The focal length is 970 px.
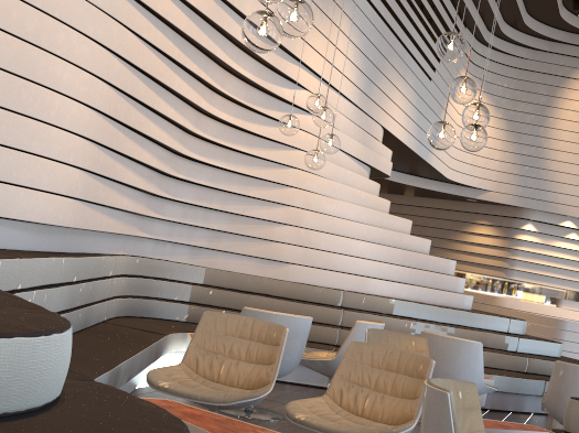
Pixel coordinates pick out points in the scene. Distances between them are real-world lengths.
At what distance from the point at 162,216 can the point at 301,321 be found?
2209 millimetres

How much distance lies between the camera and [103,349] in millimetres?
6087

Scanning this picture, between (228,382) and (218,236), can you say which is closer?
(228,382)

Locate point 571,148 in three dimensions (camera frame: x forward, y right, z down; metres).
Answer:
(16.70, 4.89, -1.19)

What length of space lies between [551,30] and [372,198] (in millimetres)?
7438

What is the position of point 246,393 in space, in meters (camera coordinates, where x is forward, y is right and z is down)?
(5.06, -0.23, 0.93)

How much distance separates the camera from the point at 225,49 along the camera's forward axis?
25.1 ft

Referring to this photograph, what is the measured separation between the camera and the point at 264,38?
397 cm

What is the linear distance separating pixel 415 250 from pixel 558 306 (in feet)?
25.8

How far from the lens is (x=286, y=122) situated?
25.1 feet

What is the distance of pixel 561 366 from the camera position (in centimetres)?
687

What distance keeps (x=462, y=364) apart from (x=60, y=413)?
18.8ft

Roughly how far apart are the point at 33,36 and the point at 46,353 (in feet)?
11.2

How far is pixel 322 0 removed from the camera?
30.0ft

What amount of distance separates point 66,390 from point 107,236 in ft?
17.1

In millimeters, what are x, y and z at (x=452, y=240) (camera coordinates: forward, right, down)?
(18266, 3089, 454)

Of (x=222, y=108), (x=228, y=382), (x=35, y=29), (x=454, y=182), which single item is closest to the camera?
(x=35, y=29)

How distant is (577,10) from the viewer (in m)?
16.0

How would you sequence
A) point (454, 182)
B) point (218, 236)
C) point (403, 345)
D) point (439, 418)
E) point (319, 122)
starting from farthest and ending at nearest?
1. point (454, 182)
2. point (218, 236)
3. point (319, 122)
4. point (403, 345)
5. point (439, 418)

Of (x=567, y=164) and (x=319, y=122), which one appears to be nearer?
(x=319, y=122)

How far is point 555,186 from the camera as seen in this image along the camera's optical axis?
16.7 m

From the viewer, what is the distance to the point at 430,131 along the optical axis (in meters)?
5.64
